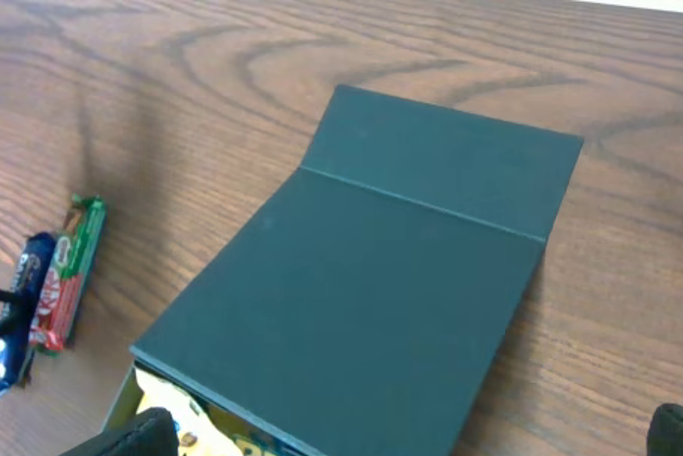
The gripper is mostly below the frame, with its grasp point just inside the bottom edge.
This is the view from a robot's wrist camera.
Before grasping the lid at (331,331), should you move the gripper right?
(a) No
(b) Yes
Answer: a
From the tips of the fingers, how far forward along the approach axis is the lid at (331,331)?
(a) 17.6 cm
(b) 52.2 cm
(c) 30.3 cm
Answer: a
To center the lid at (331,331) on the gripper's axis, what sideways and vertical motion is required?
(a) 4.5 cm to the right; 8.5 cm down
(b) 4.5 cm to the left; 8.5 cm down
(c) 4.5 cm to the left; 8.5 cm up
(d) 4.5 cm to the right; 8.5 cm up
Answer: b
